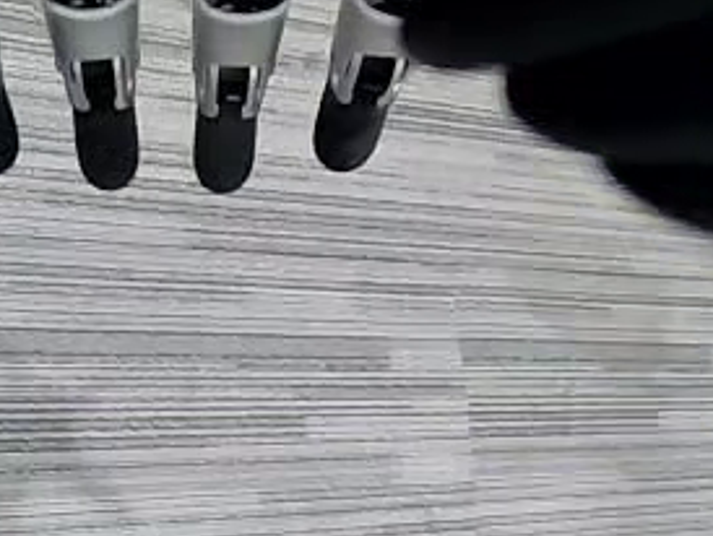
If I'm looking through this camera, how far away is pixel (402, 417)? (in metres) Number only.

0.775

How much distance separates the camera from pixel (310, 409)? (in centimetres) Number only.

72.2

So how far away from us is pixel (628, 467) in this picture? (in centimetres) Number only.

92.5

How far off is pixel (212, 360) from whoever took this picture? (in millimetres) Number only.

682

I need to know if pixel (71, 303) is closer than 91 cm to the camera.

Yes.

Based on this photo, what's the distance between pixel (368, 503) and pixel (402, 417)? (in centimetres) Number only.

9.0

